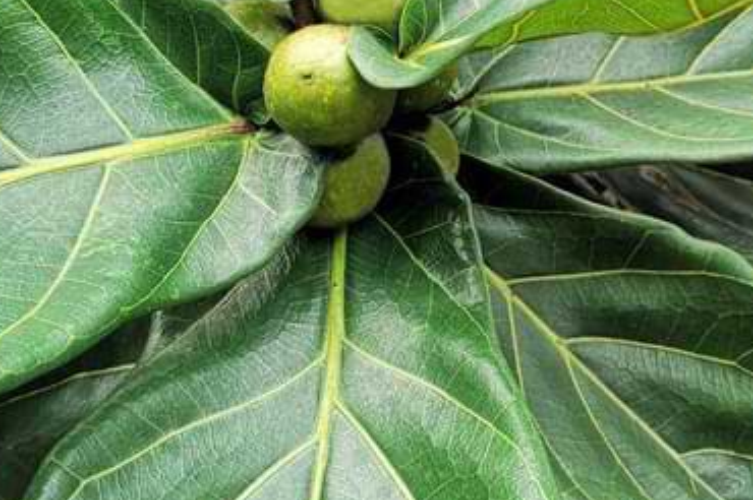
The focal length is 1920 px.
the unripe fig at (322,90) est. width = 0.038 metres
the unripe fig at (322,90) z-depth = 0.566 metres
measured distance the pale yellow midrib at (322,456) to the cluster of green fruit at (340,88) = 0.107 metres
